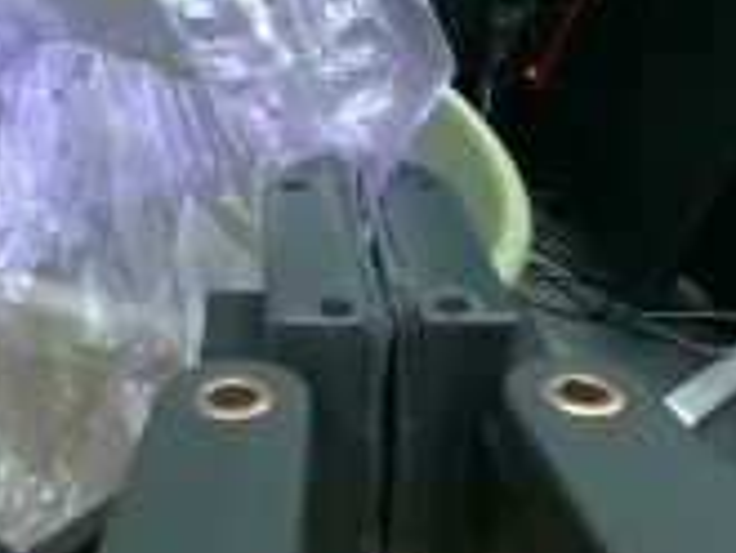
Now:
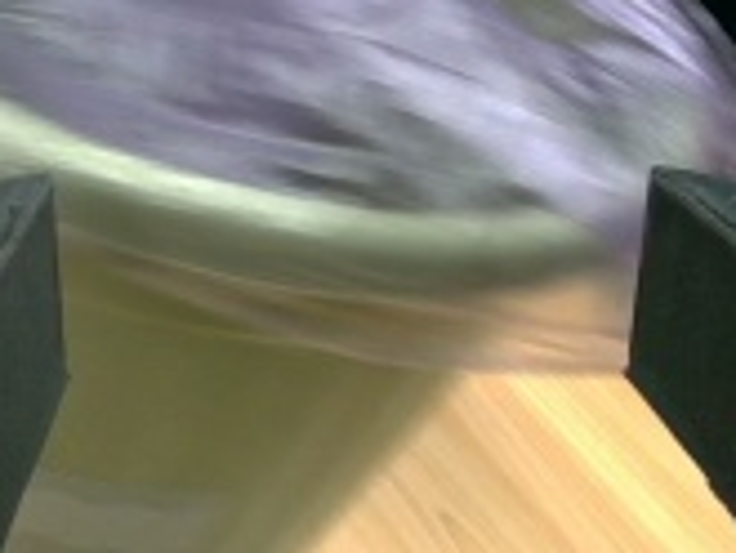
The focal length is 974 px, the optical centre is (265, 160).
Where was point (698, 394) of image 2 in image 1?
on the gripper
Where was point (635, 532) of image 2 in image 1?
out of view
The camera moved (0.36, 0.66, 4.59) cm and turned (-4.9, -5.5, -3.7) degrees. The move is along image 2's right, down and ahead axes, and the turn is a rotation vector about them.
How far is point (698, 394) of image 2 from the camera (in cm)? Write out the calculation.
In image 1: it moves with the camera, so can't triangulate
Depth ≈ 8.9 cm
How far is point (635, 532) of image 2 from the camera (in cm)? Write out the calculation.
In image 1: out of view, so can't triangulate
Depth ≈ 37.4 cm
